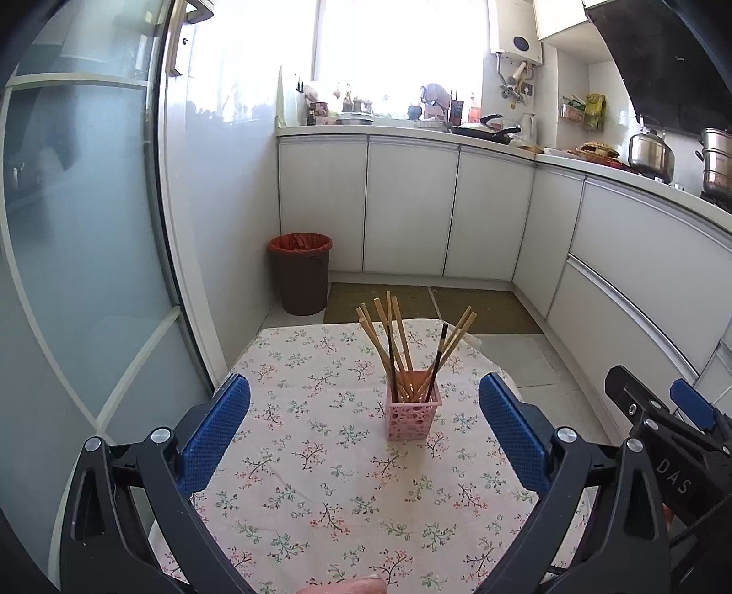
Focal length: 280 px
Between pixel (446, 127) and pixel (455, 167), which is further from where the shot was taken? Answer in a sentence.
Pixel (446, 127) is deeper.
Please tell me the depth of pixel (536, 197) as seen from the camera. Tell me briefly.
Depth: 110.4 cm.
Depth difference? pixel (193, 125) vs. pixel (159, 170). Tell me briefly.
Just about 18.1 cm.
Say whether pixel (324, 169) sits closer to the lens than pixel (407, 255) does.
Yes
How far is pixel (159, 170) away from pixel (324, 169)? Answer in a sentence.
I get 93.5 cm.
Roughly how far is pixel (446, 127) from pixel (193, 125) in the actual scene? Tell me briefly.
Straight line: 136.4 cm.
